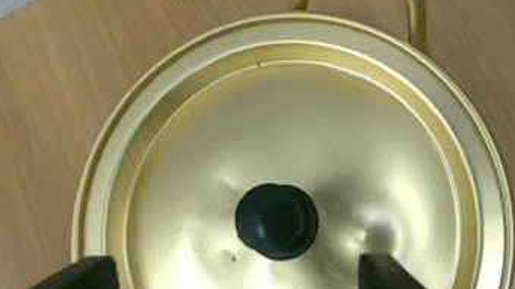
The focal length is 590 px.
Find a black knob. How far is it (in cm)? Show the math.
Position in the image: (277, 218)
Endpoints: (236, 221), (317, 221)
Size in the image = 317 - 236 = 81 px
Real size ≈ 2.8 cm
Distance from the camera = focal length · real size / size in the image = 590 · 2.8 / 81 = 20.4 cm
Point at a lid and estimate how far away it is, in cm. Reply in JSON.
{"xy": [296, 144], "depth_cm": 22.9}
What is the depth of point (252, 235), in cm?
19.4
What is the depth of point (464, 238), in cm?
21.3
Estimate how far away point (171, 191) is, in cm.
23.4
